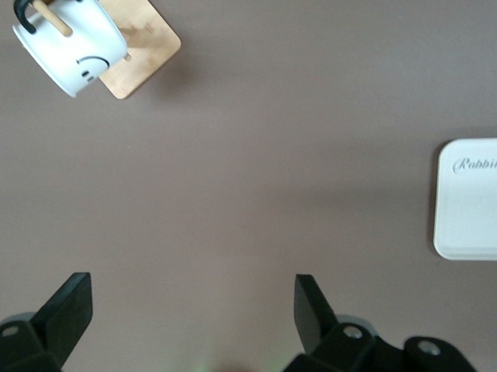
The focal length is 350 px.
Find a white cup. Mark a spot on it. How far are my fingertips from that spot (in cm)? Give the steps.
Where the fingertips would meet: at (193, 292), depth ~ 16.4 cm
White cup: at (76, 59), depth ~ 36.2 cm
Ahead = object depth - fingertip depth = 36.2 - 16.4 = 19.8 cm
Right of the fingertips ~ -13.6 cm
Down from the fingertips ~ -17.2 cm
Straight-line distance = sqrt(ahead**2 + right**2 + down**2) = sqrt(19.8**2 + (-13.6)**2 + (-17.2)**2) = 29.5 cm
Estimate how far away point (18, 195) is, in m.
0.711
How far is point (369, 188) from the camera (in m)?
0.632
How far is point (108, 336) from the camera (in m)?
0.740
